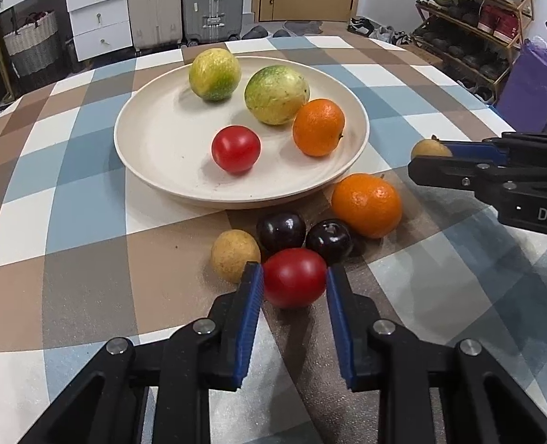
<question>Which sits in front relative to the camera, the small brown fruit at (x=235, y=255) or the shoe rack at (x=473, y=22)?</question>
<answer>The small brown fruit</answer>
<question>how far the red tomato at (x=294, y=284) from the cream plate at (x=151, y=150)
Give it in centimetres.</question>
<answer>17.4 centimeters</answer>
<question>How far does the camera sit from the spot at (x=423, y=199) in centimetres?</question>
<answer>21.8 centimeters</answer>
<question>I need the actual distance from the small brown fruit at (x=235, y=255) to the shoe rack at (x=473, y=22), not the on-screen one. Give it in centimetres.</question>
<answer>183.9 centimeters</answer>
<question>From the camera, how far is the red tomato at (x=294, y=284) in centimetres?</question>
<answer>13.8 centimeters</answer>
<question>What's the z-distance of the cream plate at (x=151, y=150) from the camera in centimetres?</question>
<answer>23.1 centimeters</answer>
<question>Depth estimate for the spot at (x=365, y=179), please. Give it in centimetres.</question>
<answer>17.5 centimeters</answer>
